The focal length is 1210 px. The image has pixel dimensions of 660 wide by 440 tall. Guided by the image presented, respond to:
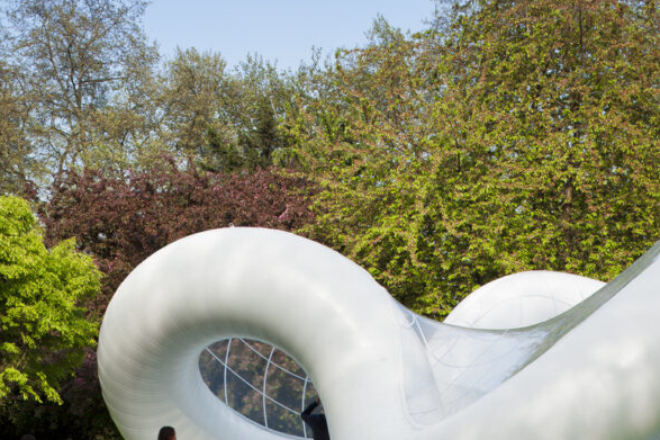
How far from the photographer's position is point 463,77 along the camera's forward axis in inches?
1124

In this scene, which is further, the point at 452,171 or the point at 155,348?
the point at 452,171

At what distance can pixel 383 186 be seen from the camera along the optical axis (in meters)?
27.8

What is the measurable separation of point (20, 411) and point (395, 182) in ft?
38.8

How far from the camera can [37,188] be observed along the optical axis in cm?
3571

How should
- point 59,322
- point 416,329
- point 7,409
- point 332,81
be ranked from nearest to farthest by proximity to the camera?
point 416,329, point 59,322, point 7,409, point 332,81

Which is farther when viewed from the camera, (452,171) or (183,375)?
(452,171)

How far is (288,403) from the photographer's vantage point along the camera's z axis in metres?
18.5

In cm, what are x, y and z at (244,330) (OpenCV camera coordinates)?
(-110, 142, 1551)

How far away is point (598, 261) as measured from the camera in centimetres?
2604

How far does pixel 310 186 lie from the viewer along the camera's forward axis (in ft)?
109

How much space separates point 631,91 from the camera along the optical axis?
86.2 ft

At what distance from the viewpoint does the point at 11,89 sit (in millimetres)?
44530

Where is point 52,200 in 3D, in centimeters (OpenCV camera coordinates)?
(-757, -52, 3293)

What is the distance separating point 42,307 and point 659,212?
1328 centimetres

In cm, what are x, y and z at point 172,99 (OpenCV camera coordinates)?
(-596, -455, 4595)

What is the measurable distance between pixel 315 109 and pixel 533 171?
18.2 m

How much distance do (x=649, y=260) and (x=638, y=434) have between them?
7.05ft

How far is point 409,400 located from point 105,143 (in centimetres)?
3142

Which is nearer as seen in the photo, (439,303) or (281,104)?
(439,303)

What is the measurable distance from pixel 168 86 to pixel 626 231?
80.1 feet

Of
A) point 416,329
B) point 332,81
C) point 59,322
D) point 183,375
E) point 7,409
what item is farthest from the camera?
point 332,81

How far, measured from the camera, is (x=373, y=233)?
2705cm
